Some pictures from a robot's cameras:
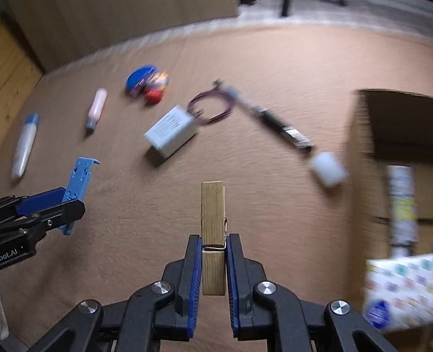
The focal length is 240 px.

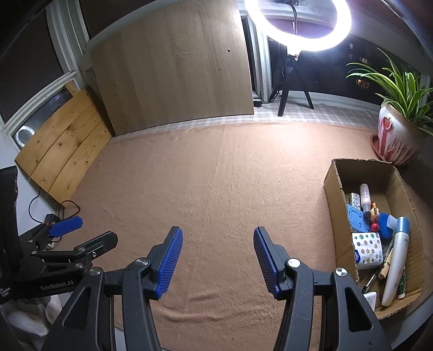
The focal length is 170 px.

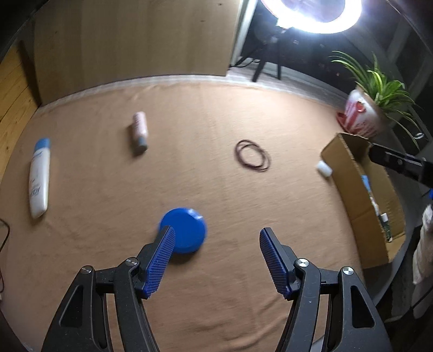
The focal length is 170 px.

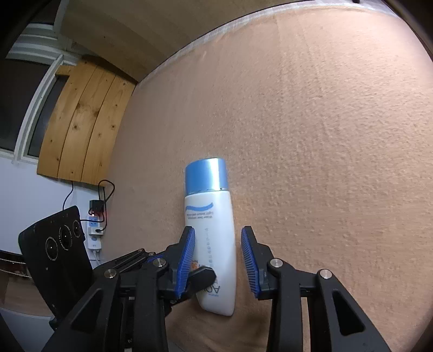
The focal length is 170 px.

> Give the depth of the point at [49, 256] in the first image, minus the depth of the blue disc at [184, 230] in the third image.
7.5 centimetres.
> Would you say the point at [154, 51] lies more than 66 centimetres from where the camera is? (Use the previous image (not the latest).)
No.
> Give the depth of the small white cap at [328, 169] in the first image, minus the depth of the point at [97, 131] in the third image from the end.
-34.0 centimetres.
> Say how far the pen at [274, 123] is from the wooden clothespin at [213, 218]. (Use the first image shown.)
14.3 centimetres.
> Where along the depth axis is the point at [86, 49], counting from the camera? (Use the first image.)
45.3 centimetres.
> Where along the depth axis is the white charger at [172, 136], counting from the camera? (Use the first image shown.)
23.7 centimetres.
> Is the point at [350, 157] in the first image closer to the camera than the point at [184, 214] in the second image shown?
Yes.
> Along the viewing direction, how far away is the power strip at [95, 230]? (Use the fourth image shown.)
39.8 centimetres.
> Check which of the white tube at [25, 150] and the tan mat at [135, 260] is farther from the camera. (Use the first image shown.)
The white tube.
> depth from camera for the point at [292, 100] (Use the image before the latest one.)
38.8 centimetres.
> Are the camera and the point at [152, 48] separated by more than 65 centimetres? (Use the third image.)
No.
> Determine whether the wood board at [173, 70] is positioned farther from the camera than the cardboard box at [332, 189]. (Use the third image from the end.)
Yes.
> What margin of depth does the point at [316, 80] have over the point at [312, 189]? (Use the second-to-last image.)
31.0 centimetres.
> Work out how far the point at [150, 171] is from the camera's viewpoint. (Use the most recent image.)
25.6 centimetres.
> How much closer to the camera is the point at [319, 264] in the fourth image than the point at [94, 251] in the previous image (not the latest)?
4.5 centimetres.
